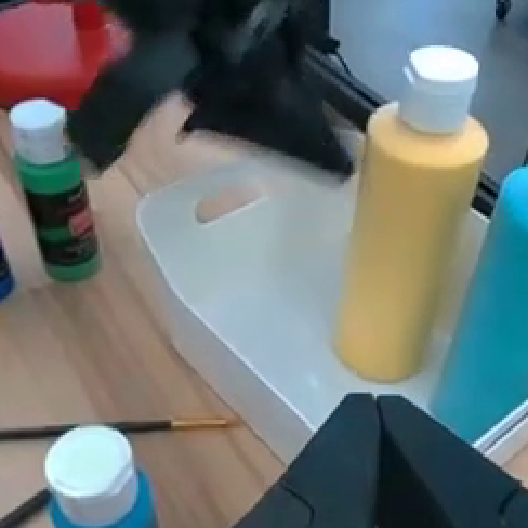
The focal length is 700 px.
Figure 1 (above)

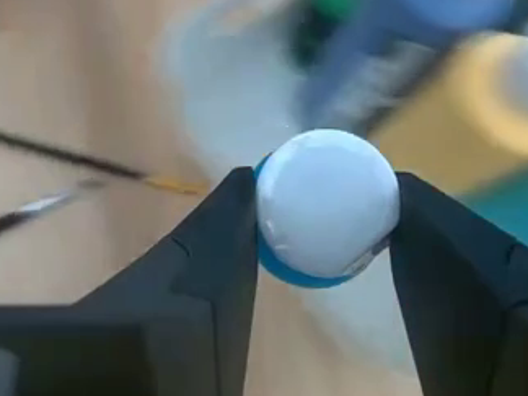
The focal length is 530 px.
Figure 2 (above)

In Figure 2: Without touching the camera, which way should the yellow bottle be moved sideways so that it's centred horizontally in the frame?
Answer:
left
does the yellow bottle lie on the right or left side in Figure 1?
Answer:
right
